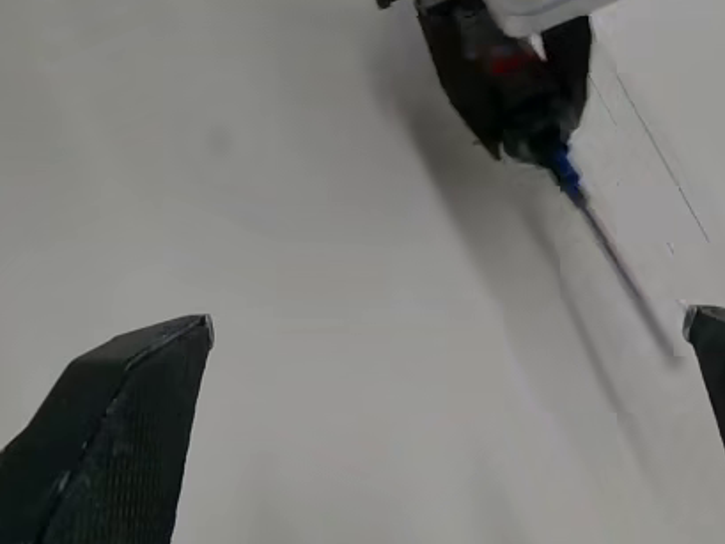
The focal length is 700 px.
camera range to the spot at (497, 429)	27 centimetres
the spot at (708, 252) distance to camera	34 centimetres
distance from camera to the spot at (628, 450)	28 centimetres
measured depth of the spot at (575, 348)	30 centimetres
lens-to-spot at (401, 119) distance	33 centimetres
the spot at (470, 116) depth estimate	28 centimetres
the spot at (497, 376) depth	28 centimetres
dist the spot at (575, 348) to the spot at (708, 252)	10 centimetres
